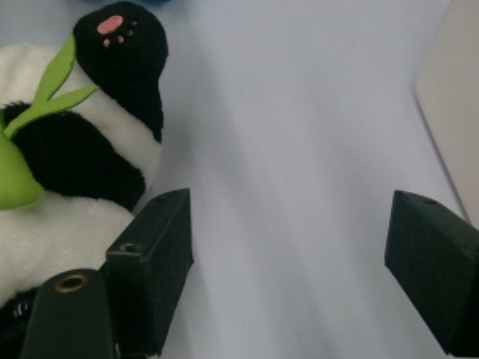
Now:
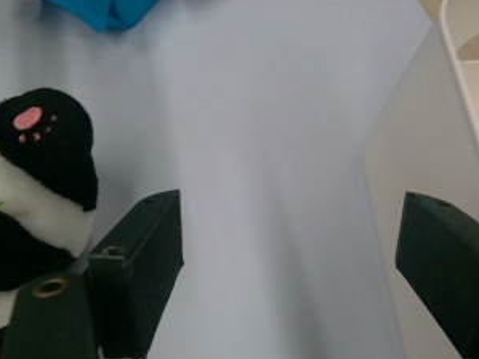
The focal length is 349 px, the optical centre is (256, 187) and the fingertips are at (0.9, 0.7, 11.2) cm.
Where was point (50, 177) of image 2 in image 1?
[128, 91]
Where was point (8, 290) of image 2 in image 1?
[94, 197]
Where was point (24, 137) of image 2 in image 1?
[109, 40]
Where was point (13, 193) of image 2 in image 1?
[95, 106]
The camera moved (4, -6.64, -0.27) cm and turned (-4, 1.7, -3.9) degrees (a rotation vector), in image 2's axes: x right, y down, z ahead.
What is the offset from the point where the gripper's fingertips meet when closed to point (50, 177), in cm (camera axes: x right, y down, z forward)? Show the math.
In image 1: (128, 91)
Lens distortion: small
Without the rotation = (128, 91) rotated by (4, -1.7, 3.9) degrees = (121, 54)
Parallax in y = 54 − 177 = -123 px
Pixels from centre = 54 − 187 = -133 px
Depth = (focal length × move down − pixels from centre × move ahead) ÷ parallax = (349 × (-6.64) − (-133) × (-0.27)) ÷ (-123) = (-2317.36 − 35.91) ÷ (-123) = -2353.27 ÷ (-123) = 19.1 cm
Right of the camera = (x − centre x) × depth ÷ focal length = (50 − 256) × 19.1 ÷ 349 = -11.3 cm
Down from the camera = (y − centre y) × depth ÷ focal length = (177 − 187) × 19.1 ÷ 349 = -0.5 cm
From the fingertips = (right, down, depth) − fingertips = (-11.3, -0.5, 19.1) − (0.9, 0.7, 11.2) = (-12.2, -1.2, 7.9) cm
Would the fingertips close on that exact spot? no
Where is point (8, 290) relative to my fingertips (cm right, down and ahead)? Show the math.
In image 1: (94, 197)
Lens distortion: small
Without the rotation = (94, 197) rotated by (4, -1.7, 3.9) degrees = (81, 161)
Parallax in y = 161 − 290 = -129 px
Pixels from centre = 161 − 187 = -26 px
Depth = (focal length × move down − pixels from centre × move ahead) ÷ parallax = (349 × (-6.64) − (-26) × (-0.27)) ÷ (-129) = (-2317.36 − 7.02) ÷ (-129) = -2324.38 ÷ (-129) = 18.0 cm
Right of the camera = (x − centre x) × depth ÷ focal length = (8 − 256) × 18.0 ÷ 349 = -12.8 cm
Down from the camera = (y − centre y) × depth ÷ focal length = (290 − 187) × 18.0 ÷ 349 = 5.3 cm
From the fingertips = (right, down, depth) − fingertips = (-12.8, 5.3, 18.0) − (0.9, 0.7, 11.2) = (-13.7, 4.6, 6.8) cm
Would the fingertips close on that exact spot? no
